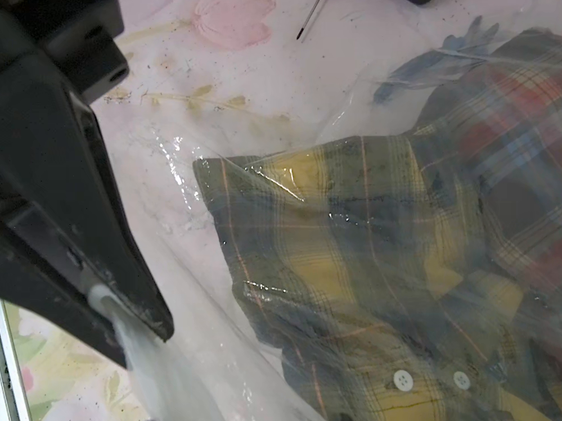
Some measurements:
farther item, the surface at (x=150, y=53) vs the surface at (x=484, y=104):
surface at (x=150, y=53)
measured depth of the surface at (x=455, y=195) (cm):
34.7
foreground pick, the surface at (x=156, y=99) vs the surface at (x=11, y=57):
surface at (x=11, y=57)
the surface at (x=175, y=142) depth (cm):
42.9
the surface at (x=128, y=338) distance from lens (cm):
10.7
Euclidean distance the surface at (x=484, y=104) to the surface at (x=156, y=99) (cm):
34.4
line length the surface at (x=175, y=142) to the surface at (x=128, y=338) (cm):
34.9
